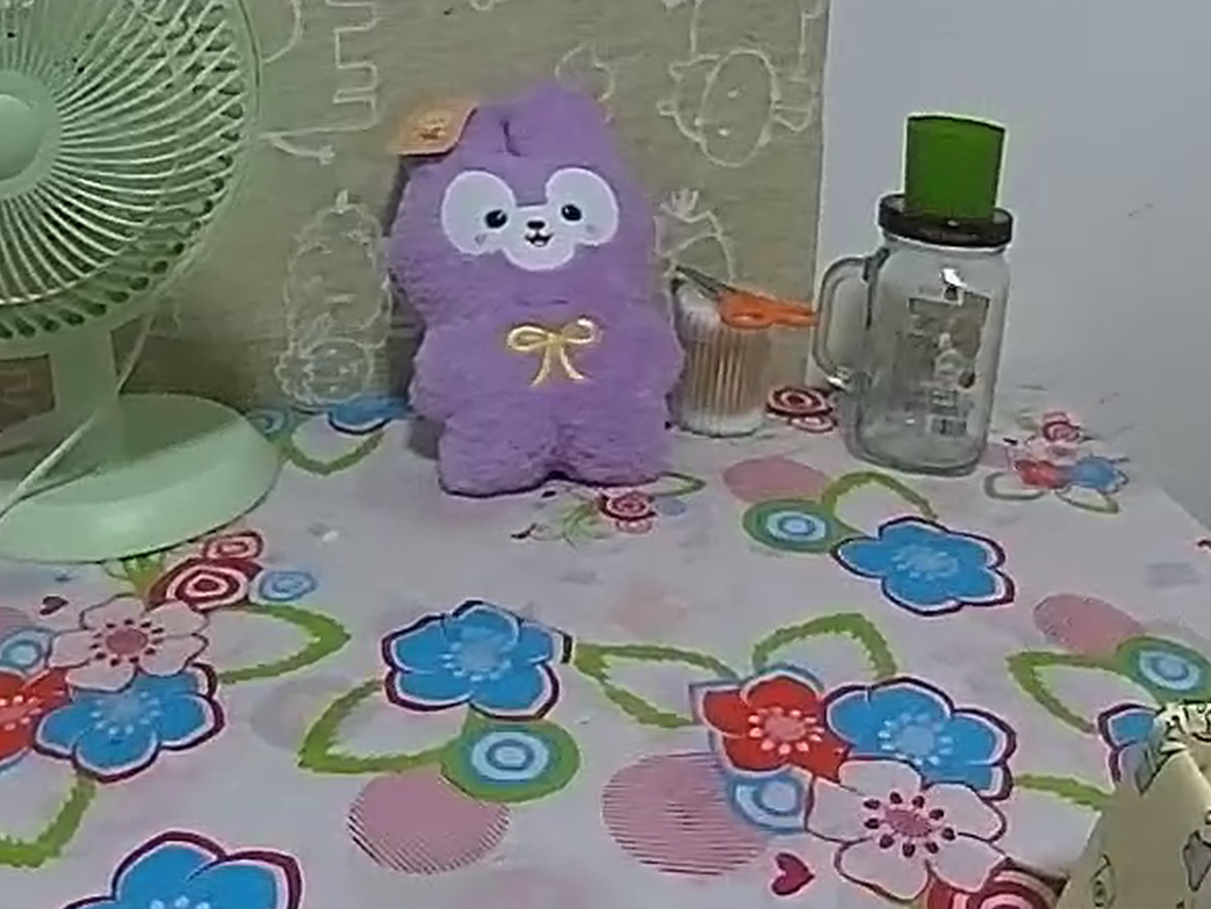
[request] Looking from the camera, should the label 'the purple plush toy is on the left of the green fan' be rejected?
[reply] yes
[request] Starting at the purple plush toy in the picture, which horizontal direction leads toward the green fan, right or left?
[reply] left
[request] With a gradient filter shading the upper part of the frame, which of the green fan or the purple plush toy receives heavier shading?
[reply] the green fan
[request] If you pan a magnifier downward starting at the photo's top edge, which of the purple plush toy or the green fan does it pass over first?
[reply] the green fan
